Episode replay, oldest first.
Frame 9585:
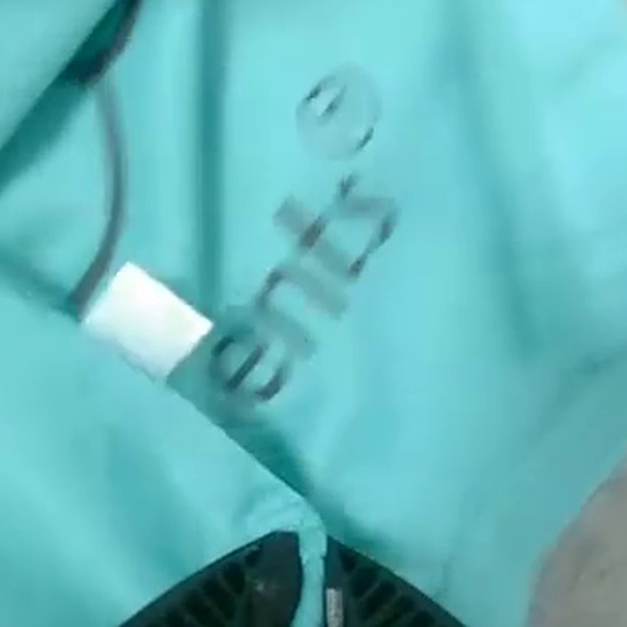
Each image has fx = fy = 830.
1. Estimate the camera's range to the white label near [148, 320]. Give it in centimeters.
12.6 cm.
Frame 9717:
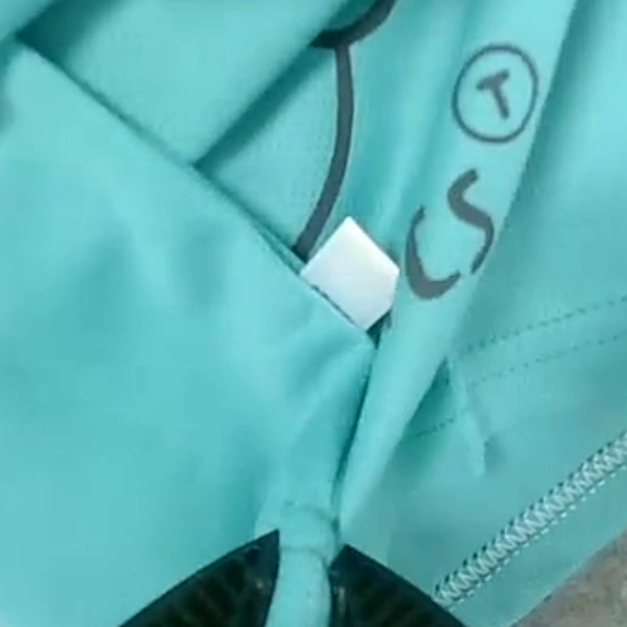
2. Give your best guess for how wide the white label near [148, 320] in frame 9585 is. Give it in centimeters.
1.6 cm.
